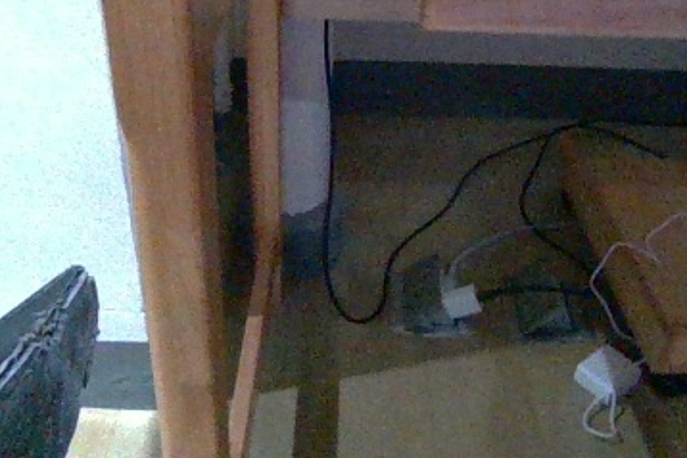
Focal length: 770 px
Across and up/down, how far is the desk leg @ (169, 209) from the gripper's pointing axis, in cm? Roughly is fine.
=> You'd move 9 centimetres left and 16 centimetres down.
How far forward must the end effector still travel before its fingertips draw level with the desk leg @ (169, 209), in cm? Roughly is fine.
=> 24 centimetres in the pointing direction.
